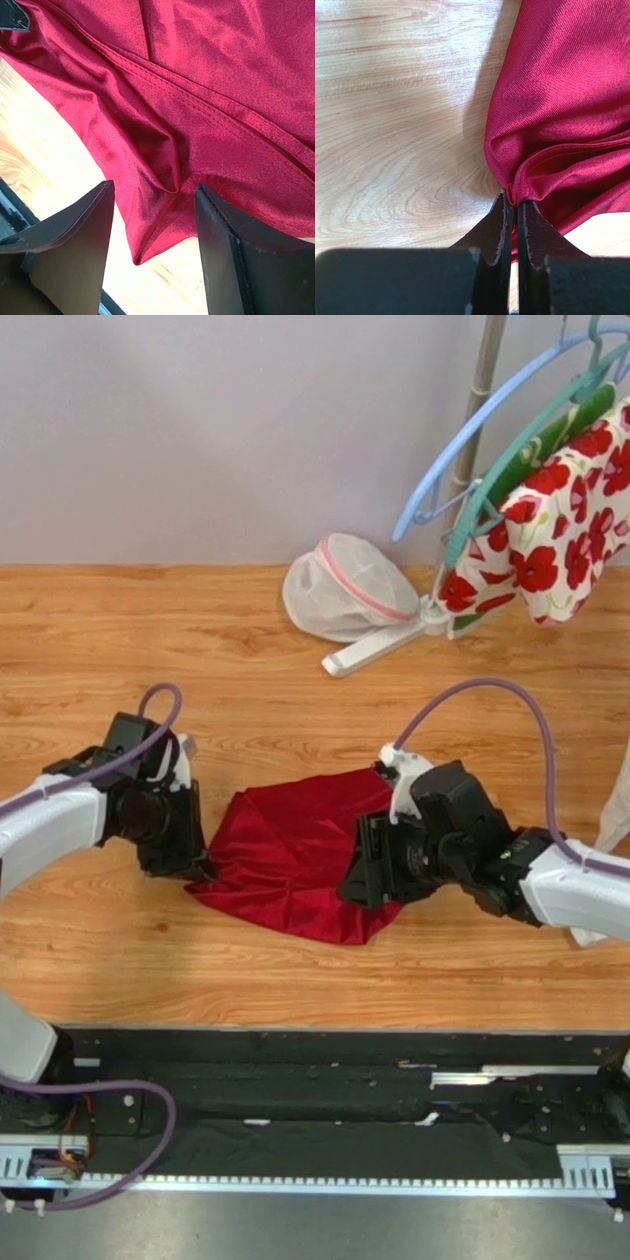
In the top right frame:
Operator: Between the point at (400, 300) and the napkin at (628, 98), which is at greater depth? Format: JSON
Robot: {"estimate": "napkin at (628, 98)"}
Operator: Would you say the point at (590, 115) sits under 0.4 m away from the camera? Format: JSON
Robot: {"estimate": true}
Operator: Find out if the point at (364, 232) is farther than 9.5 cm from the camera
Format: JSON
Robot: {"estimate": true}
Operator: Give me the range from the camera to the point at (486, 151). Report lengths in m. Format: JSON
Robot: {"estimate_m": 0.143}
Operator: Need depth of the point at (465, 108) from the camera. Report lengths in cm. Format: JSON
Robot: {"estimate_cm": 13.4}
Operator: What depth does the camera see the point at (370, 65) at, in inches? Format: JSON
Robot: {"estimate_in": 4.5}
